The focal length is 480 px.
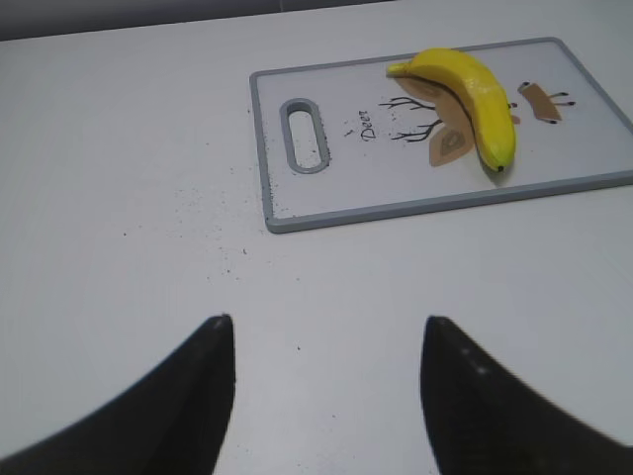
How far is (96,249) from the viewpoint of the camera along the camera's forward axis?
0.426 m

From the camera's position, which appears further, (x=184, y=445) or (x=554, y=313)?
(x=554, y=313)

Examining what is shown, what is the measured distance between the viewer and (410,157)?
46.3cm

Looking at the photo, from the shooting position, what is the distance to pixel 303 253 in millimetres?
409

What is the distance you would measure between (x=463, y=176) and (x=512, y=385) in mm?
376

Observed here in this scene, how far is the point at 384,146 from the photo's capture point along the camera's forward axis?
0.475m

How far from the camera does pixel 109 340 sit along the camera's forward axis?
37.2 cm

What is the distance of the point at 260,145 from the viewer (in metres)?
0.490

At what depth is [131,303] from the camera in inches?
15.39

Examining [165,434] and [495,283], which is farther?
[495,283]

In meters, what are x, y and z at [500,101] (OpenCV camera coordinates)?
(0.168, -0.113, 0.451)

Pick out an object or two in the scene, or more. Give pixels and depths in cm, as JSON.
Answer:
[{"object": "board", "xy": [325, 203], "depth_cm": 43.6}]

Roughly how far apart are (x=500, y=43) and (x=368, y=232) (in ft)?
1.010

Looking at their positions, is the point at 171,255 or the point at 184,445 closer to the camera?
the point at 184,445

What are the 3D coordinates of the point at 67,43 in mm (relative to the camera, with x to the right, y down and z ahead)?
(-326, -235, 638)

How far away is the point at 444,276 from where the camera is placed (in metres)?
0.385

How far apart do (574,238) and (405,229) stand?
0.135 metres

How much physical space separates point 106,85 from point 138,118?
0.082 meters
